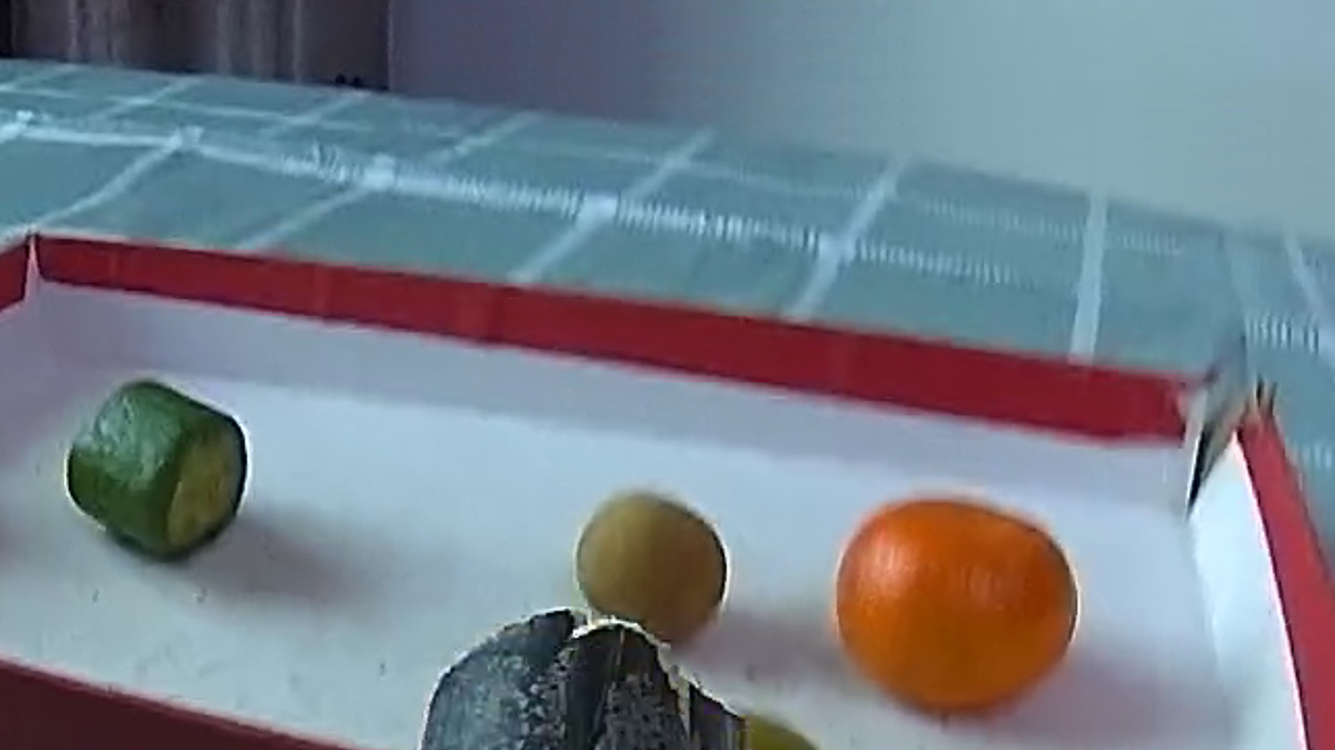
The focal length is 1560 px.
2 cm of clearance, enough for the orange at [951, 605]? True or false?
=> False.
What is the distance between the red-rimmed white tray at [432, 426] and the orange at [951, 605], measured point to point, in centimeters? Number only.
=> 15.3
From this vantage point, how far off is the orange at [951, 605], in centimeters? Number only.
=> 27.0
